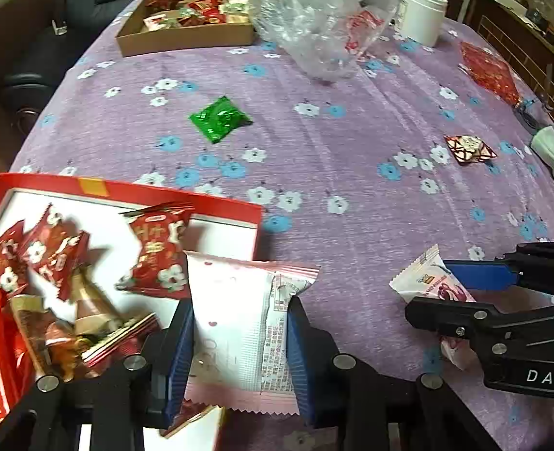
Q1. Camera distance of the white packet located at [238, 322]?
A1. 10.7 cm from the camera.

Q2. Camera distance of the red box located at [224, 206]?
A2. 20.2 cm from the camera.

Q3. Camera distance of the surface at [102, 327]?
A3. 12.9 cm from the camera.

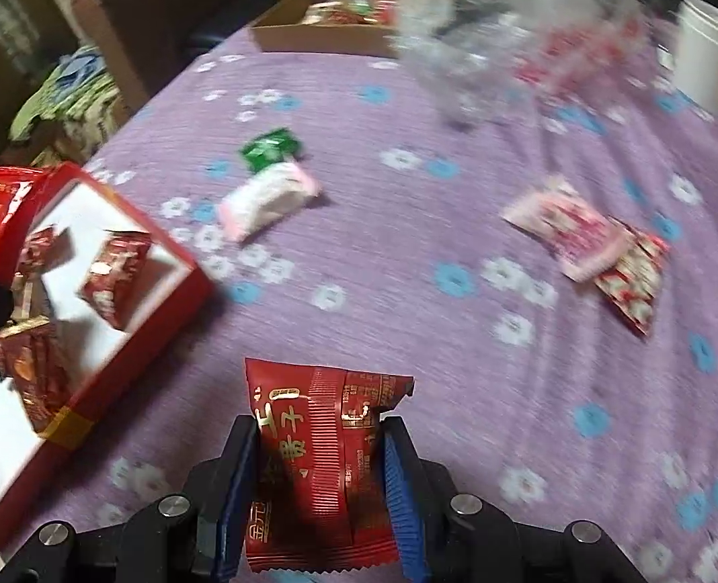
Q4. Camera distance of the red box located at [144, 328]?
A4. 21.0 cm from the camera.

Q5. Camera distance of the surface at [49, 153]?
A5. 145.5 cm from the camera.

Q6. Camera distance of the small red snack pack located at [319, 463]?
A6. 10.5 cm from the camera.

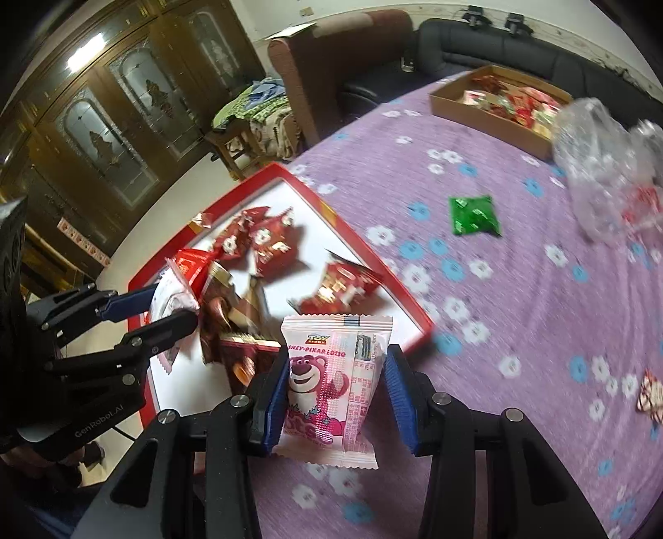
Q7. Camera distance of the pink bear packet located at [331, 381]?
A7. 10.1 cm from the camera.

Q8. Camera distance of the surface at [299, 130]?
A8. 128.8 cm from the camera.

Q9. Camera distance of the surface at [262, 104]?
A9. 145.9 cm from the camera.

